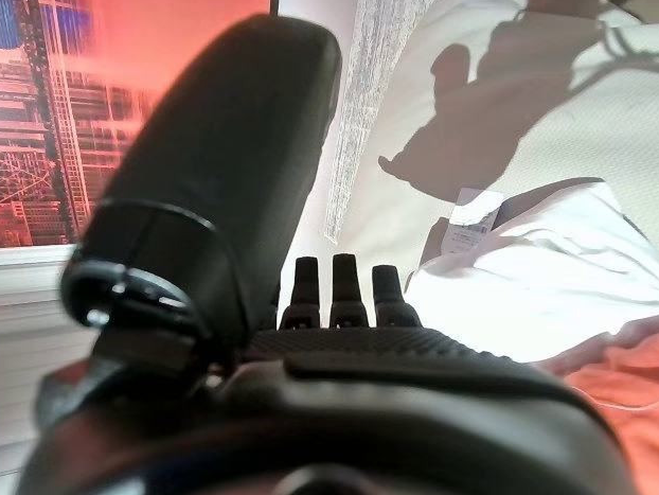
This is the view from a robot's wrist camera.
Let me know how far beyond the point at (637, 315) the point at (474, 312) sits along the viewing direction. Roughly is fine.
6 centimeters

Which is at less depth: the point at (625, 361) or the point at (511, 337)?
the point at (625, 361)

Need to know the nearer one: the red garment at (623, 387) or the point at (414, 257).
the red garment at (623, 387)

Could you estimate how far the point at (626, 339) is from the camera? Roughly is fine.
23 centimeters

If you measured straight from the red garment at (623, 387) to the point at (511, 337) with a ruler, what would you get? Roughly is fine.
7 centimeters

